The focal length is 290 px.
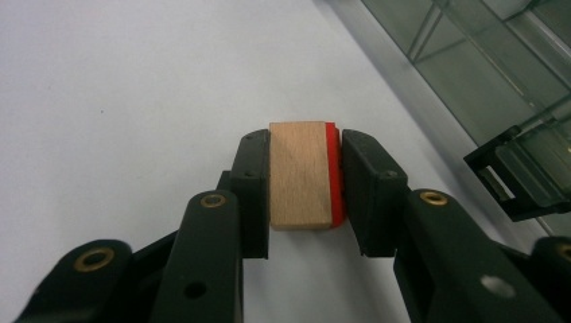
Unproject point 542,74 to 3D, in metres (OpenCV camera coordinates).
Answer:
(0.066, -0.022, 0.075)

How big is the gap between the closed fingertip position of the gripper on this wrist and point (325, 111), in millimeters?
29

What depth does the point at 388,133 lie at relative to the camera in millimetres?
115

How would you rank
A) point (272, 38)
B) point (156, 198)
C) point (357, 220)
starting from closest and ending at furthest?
point (357, 220), point (156, 198), point (272, 38)

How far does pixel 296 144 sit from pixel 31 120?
4.59 inches

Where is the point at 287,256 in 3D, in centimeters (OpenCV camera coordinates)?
(0.1, 3.3, 10.2)

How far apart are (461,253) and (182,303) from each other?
0.160 feet

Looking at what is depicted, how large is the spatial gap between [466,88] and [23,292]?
171 mm

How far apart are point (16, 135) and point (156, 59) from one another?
0.065 metres

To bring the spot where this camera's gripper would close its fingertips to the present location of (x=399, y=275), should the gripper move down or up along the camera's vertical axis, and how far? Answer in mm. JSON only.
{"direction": "down", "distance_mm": 22}

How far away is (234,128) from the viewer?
119 millimetres

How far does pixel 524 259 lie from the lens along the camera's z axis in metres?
0.062

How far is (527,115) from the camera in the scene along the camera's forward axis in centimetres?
8.2

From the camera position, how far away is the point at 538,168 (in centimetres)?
8.1

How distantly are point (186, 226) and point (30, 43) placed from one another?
0.142 m

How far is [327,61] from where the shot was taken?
12.7 centimetres

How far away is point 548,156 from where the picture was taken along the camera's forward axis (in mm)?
78

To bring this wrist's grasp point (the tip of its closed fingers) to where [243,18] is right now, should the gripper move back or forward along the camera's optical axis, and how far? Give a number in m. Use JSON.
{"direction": "forward", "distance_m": 0.024}

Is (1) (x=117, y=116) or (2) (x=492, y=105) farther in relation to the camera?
(1) (x=117, y=116)

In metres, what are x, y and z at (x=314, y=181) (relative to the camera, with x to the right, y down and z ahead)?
(0.009, 0.006, 0.087)

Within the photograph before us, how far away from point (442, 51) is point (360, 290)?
0.287ft

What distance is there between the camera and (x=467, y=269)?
5.0 centimetres

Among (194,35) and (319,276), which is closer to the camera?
(319,276)

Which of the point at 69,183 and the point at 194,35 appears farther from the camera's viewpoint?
the point at 194,35

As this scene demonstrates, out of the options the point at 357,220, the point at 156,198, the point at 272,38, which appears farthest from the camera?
the point at 272,38

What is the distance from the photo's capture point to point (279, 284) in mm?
99

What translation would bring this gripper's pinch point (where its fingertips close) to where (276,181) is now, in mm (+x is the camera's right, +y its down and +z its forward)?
(-11, -1, -25)
